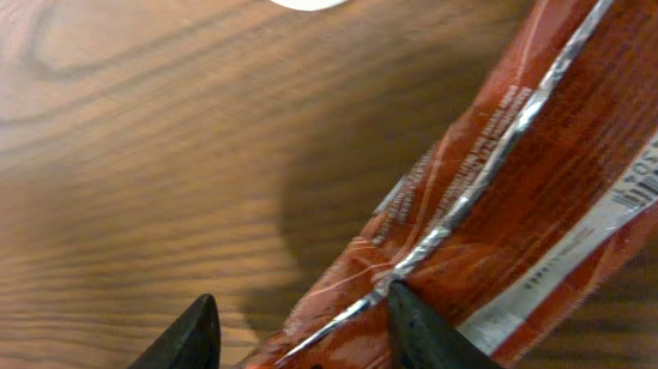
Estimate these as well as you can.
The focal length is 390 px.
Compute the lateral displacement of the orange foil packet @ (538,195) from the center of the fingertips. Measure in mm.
right by 51

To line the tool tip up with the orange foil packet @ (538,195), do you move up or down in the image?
up

